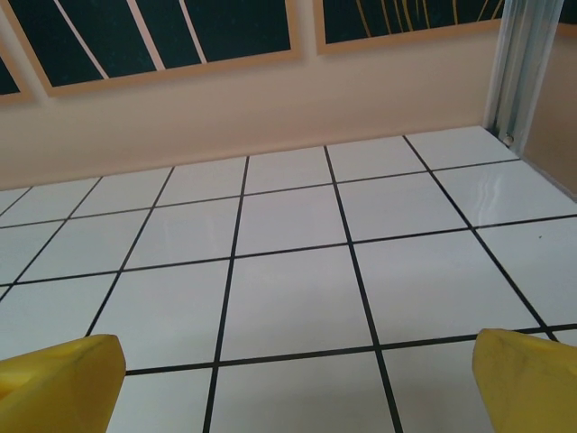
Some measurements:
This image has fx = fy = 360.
Does point x=144, y=252 sit beyond the 17 centimeters mark from the camera?
Options: Yes | No
Yes
In the actual world, point x=144, y=252 is how far from point x=487, y=349?
Options: 30.1 centimeters | 45.7 centimeters | 13.0 centimeters | 19.8 centimeters
30.1 centimeters
Please tell me the depth of point x=554, y=141 as seen from the camera.
Options: 12.2 centimeters | 73.3 centimeters | 40.3 centimeters | 22.1 centimeters
40.3 centimeters
Which lies at the greater depth: point x=558, y=401 or point x=170, y=334?
Options: point x=558, y=401 | point x=170, y=334
point x=170, y=334
Checking: how far is point x=87, y=320 from my camera right now?
Options: 53.0 centimeters | 37.5 centimeters | 26.6 centimeters
26.6 centimeters
Determine whether point x=487, y=349 or point x=77, y=276 is closer to the camera.
Options: point x=487, y=349 | point x=77, y=276
point x=487, y=349
Between point x=558, y=401 and point x=554, y=141, what's the distance?
Options: 44.0 centimeters | 82.2 centimeters
44.0 centimeters
